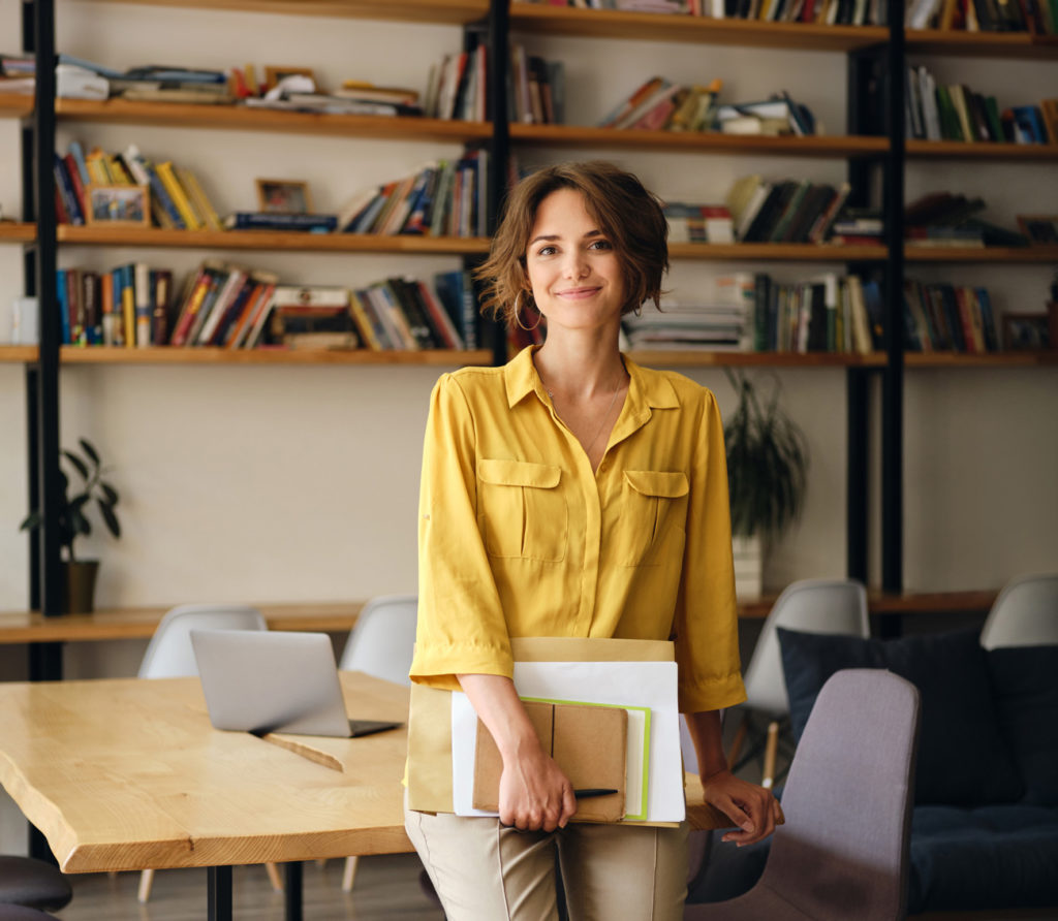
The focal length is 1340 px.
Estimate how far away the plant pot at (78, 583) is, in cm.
403.5
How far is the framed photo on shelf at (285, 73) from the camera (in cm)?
426.2
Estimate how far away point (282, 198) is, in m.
4.375
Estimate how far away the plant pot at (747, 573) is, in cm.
450.0
